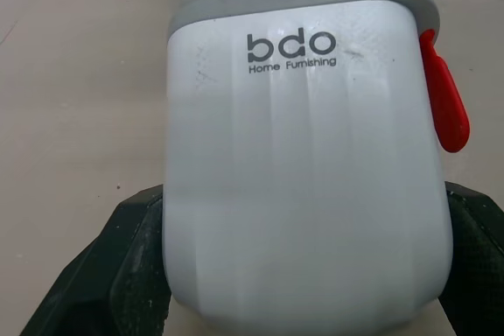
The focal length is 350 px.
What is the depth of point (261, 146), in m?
0.07
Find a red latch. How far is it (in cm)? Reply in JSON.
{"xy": [448, 109], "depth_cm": 8.5}
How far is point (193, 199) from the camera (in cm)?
6.8
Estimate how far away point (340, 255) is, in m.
0.06
